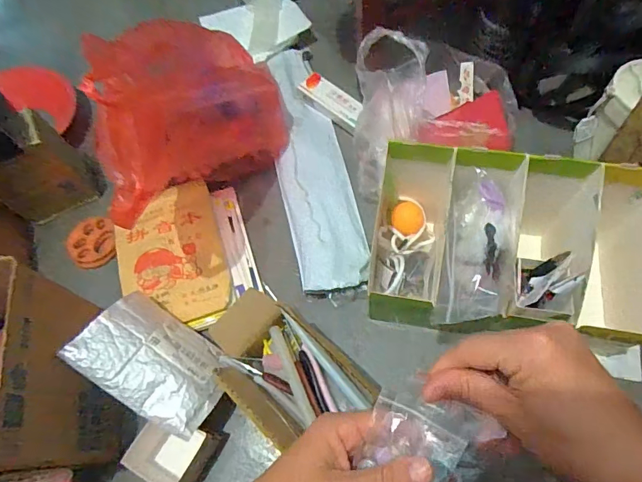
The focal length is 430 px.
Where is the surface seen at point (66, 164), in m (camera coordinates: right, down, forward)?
(-0.350, -0.104, 0.611)

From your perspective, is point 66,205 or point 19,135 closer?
point 19,135

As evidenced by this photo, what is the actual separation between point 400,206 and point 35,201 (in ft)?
1.55

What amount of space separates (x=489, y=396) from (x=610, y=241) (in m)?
0.34

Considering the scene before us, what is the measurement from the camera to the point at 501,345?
0.756 feet

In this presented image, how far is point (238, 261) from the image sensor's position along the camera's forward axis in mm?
552

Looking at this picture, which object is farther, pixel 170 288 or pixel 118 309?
pixel 170 288

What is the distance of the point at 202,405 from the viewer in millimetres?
436

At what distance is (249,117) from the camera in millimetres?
566

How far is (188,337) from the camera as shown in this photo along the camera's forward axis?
18.89 inches

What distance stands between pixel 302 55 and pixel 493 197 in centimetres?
41.8

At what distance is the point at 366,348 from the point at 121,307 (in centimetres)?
27.2

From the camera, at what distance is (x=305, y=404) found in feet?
1.28

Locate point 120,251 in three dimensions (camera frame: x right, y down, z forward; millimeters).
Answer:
(-254, 13, 559)

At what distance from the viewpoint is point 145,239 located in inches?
22.16

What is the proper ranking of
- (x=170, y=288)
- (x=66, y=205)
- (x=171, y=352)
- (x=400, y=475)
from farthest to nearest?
(x=66, y=205) → (x=170, y=288) → (x=171, y=352) → (x=400, y=475)

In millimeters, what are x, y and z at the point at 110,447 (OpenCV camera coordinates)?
(-223, 218, 461)

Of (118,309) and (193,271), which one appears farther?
(193,271)

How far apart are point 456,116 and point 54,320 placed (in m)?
0.51

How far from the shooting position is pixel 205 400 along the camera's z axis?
0.44m

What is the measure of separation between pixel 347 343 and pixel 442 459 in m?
0.26

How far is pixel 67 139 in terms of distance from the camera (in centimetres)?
61.2

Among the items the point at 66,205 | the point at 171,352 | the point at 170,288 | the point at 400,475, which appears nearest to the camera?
the point at 400,475
